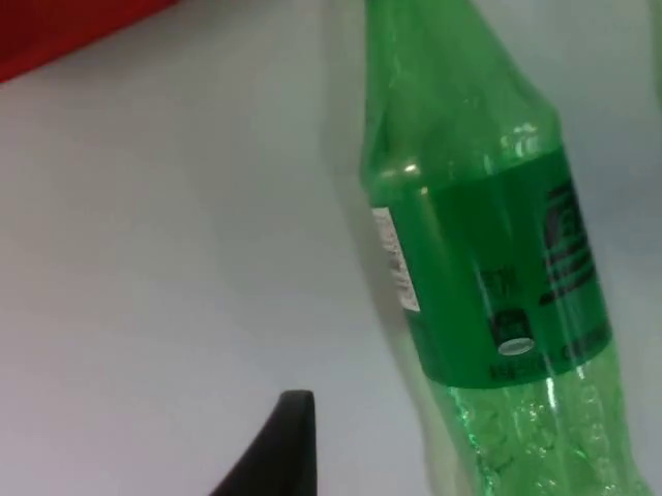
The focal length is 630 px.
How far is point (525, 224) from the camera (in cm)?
17.8
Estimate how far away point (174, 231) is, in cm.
22.1
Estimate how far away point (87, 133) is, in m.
0.213
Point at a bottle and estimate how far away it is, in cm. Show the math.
Pixel: (465, 171)
Opposite edges: (394, 275), (584, 228)
Size in pixels = √((584 − 394)² + (275 − 228)²) = 196 px
Physical size ≈ 5.8 cm
Distance = focal length × physical size ÷ size in pixels = 630 × 5.8 ÷ 196 = 18.6 cm
